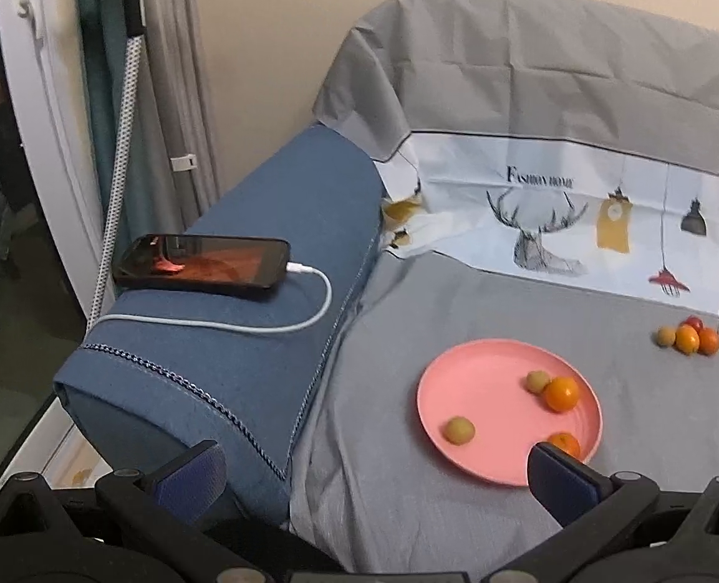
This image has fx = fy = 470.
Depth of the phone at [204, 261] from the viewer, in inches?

The phone at [204, 261] lies at roughly 16 in from the camera.

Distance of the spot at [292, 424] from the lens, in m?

The spot at [292, 424] appears at a camera distance of 0.40 m.

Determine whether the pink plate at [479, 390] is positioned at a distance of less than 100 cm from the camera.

yes

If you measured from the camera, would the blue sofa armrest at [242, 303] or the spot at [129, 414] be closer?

For the blue sofa armrest at [242, 303] versus the spot at [129, 414], closer to the camera is the spot at [129, 414].

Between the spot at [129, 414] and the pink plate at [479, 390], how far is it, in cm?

The actual distance between the pink plate at [479, 390] and the spot at [129, 414] is close to 36 cm.

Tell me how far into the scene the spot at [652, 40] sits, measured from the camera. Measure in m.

In this image, the depth of the spot at [652, 40] is roughly 0.61 m.

